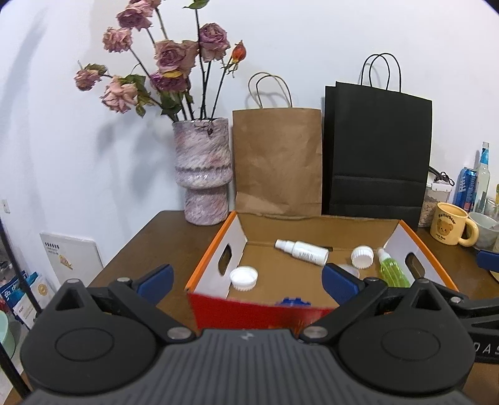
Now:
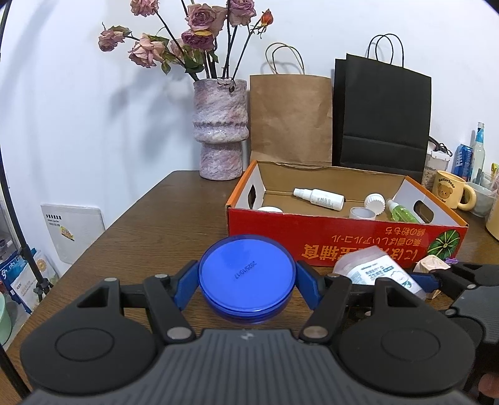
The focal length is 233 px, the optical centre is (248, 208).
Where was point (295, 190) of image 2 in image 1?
[277, 242]
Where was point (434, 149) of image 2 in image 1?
[435, 179]
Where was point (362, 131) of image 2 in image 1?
[354, 169]
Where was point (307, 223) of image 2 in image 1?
[266, 310]
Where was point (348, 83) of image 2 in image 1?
[338, 117]
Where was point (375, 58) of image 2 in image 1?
[369, 83]
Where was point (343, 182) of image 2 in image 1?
[330, 231]
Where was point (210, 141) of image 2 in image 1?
[192, 187]
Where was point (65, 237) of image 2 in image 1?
[63, 265]
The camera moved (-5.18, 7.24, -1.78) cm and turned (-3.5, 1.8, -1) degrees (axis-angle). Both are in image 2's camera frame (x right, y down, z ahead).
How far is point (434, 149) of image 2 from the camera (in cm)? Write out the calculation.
In image 1: (435, 179)
Lens distortion: too large to triangulate
Depth ~ 48.4 cm
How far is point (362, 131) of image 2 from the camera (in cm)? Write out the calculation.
In image 1: (354, 169)
Lens distortion: too large to triangulate
Depth ~ 47.0 cm
